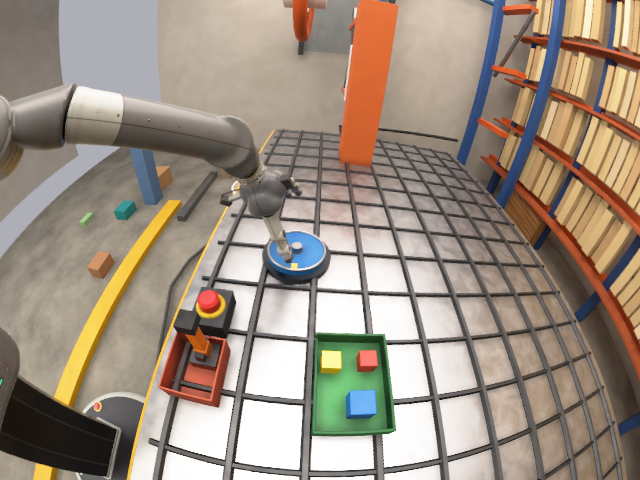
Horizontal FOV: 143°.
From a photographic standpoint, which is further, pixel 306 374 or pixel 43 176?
pixel 43 176

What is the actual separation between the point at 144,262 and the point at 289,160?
1.325m

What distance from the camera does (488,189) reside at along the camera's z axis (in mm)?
3081

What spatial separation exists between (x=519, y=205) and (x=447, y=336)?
2.653 m

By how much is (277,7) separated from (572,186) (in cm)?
363.0

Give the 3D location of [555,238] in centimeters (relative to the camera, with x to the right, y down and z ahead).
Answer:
(301.7, -1.9, 229.8)

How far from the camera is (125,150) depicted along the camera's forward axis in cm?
326.0

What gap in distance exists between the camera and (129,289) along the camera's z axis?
1.383 meters

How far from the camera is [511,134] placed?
2.395m

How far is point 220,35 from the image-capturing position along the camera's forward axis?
2235 mm

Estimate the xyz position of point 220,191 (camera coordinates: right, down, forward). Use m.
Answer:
(-0.987, -0.481, 2.379)

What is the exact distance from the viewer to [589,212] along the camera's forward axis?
134.1 centimetres

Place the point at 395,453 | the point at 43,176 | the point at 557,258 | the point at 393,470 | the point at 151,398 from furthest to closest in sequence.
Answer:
the point at 43,176, the point at 557,258, the point at 151,398, the point at 395,453, the point at 393,470

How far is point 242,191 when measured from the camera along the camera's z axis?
492 mm

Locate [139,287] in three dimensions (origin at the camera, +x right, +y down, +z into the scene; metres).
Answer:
(-1.219, 0.321, 1.411)

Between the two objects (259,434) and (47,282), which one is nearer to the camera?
(259,434)

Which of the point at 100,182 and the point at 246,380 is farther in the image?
the point at 100,182

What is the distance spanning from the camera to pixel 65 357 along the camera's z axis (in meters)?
0.891

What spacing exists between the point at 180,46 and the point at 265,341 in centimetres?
360.7

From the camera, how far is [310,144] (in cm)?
142.7

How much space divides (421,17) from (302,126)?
210.6cm

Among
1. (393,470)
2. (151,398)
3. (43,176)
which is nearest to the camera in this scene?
(393,470)

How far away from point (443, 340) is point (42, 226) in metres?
3.705
